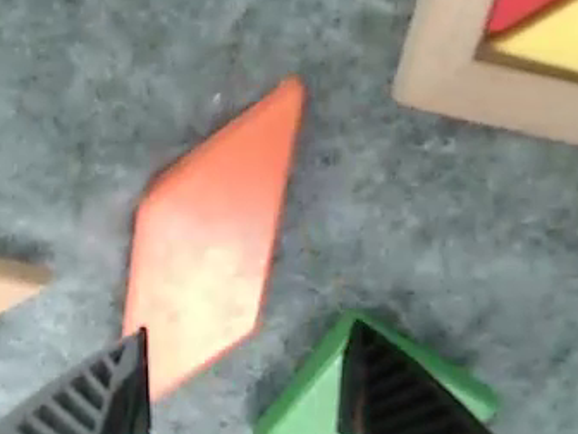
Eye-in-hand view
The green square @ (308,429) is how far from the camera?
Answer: 0.148 metres.
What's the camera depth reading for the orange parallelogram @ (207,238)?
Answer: 0.133 metres.
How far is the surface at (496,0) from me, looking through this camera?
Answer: 0.122 metres.
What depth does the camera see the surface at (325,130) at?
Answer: 0.134 metres.
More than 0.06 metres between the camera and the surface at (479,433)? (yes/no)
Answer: Yes.
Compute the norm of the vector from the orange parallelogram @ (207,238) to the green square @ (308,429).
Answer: 0.043 metres.
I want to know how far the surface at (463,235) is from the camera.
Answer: 0.146 metres.
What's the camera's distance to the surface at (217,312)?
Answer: 0.139 metres.
